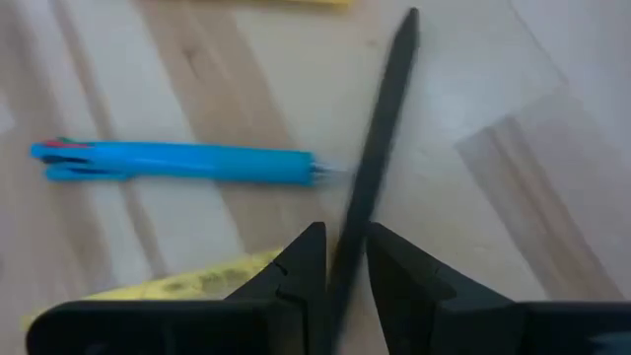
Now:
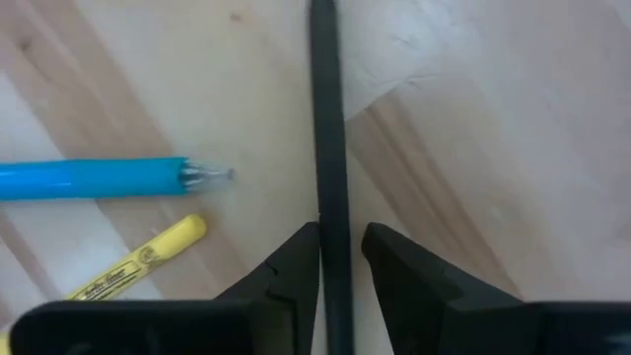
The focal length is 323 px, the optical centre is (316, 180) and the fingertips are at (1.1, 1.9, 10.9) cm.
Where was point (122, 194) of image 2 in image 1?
[252, 178]
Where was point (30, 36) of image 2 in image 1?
[195, 48]
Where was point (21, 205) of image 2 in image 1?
[153, 181]
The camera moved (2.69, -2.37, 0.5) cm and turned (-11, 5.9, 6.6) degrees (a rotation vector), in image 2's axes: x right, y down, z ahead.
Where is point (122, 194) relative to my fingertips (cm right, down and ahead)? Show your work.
Match in image 1: (252, 178)
Lens distortion: small
Without the rotation = (252, 178) rotated by (11, -5.9, -6.6) degrees = (212, 124)
Parallax in x = 212 − 122 = 90 px
Pixels from centre = 212 − 316 = -104 px
Depth = (focal length × move right − pixels from centre × move ahead) ÷ parallax = (323 × 2.69 − (-104) × 0.5) ÷ 90 = (868.87 − (-52)) ÷ 90 = 920.87 ÷ 90 = 10.2 cm
Right of the camera = (x − centre x) × depth ÷ focal length = (122 − 316) × 10.2 ÷ 323 = -6.1 cm
Down from the camera = (y − centre y) × depth ÷ focal length = (194 − 180) × 10.2 ÷ 323 = 0.4 cm
From the fingertips = (right, down, depth) − fingertips = (-6.1, 0.4, 10.2) − (1.1, 1.9, 10.9) = (-7.2, -1.5, -0.7) cm
Between the fingers? no
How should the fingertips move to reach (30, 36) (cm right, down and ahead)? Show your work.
Match in image 1: (195, 48)
Lens distortion: small
Without the rotation = (195, 48) rotated by (11, -5.9, -6.6) degrees = (119, -21)
Parallax in x = 119 − 30 = 89 px
Pixels from centre = 119 − 316 = -197 px
Depth = (focal length × move right − pixels from centre × move ahead) ÷ parallax = (323 × 2.69 − (-197) × 0.5) ÷ 89 = (868.87 − (-98.5)) ÷ 89 = 967.37 ÷ 89 = 10.9 cm
Right of the camera ≈ -9.8 cm
Down from the camera ≈ -4.9 cm
From the fingertips = (right, down, depth) − fingertips = (-9.8, -4.9, 10.9) − (1.1, 1.9, 10.9) = (-10.9, -6.8, 0.0) cm
Between the fingers? no
